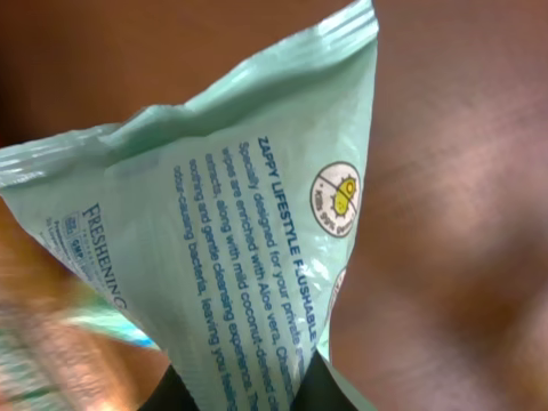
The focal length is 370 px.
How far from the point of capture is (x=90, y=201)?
8.2cm

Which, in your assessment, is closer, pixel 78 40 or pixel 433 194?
pixel 78 40

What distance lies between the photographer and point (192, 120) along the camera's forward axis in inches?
3.62

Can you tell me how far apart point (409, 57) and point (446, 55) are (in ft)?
0.06

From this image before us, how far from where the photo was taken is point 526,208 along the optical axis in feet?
0.70

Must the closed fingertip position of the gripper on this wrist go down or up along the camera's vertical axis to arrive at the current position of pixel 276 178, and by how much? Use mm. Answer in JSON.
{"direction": "up", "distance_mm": 40}

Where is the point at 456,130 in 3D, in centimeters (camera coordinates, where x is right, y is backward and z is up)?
(8.9, -18.7, 3.7)

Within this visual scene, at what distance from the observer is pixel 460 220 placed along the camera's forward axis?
207mm

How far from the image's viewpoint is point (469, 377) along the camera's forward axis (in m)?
0.25

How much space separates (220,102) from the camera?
93mm

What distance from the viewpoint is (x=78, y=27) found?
13.9cm

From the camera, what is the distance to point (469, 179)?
19.9 cm

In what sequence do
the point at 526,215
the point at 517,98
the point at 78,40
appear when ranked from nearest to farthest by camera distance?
the point at 78,40 → the point at 517,98 → the point at 526,215

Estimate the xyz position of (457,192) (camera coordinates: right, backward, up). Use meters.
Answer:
(0.096, -0.200, 0.007)

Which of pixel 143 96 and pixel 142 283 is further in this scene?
pixel 143 96

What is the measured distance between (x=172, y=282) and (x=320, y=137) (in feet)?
0.15

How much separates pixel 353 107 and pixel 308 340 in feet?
0.18

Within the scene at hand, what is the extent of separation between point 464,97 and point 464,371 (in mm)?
179

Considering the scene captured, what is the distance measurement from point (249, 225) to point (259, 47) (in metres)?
0.11

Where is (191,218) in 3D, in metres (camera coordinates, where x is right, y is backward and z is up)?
(-0.017, -0.077, -0.003)

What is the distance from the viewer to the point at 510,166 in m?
0.20

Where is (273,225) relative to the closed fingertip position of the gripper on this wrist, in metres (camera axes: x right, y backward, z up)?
(0.007, 0.018, 0.030)

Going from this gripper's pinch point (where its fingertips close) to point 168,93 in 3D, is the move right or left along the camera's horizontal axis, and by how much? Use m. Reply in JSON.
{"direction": "left", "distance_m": 0.038}

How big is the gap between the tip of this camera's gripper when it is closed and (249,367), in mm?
28

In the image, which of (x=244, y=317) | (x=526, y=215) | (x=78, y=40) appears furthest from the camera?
(x=526, y=215)

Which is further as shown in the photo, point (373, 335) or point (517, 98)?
point (373, 335)

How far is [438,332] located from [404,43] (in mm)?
170
